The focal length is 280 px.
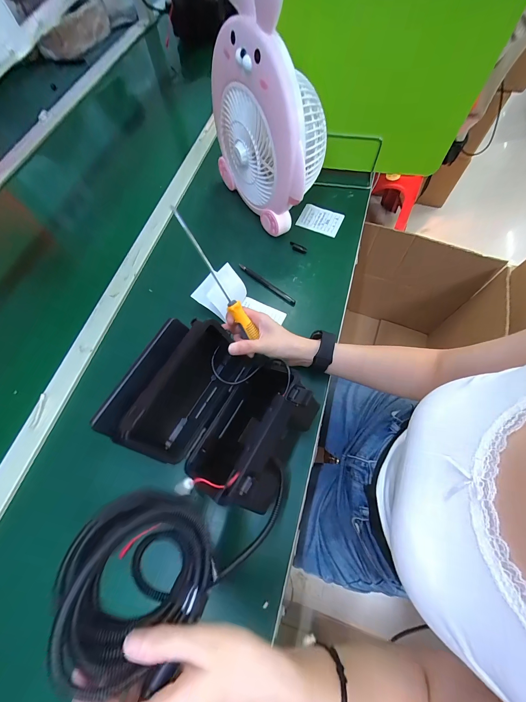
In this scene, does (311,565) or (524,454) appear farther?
(311,565)

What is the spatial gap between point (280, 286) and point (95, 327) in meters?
0.343

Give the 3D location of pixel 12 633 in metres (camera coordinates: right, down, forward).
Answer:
(-0.381, 0.429, 0.432)

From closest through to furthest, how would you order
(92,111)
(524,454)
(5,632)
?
(524,454) → (5,632) → (92,111)

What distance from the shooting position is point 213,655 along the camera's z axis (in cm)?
21.7

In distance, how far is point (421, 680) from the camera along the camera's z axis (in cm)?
28.0

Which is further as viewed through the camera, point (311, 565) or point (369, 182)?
point (369, 182)

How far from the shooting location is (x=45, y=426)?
17.88 inches

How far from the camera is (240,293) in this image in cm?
51.1

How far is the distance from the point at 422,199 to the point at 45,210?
227.8cm

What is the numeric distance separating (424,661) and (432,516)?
7.56 inches

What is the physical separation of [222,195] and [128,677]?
0.728 metres

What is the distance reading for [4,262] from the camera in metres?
0.809

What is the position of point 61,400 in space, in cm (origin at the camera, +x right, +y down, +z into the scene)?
(-33.1, 8.2, 46.6)

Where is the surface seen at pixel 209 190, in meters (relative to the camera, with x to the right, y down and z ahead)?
(-0.119, -0.359, 0.636)

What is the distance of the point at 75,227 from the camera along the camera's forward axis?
2.030 m

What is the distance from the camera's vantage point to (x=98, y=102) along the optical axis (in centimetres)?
132.8

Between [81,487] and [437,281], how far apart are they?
117.0 cm

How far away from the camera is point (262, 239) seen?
0.591m

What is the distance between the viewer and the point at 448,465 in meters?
0.239

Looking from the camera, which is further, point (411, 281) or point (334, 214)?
point (411, 281)

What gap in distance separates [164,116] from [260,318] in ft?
4.855

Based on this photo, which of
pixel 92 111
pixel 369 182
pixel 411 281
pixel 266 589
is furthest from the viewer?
pixel 92 111
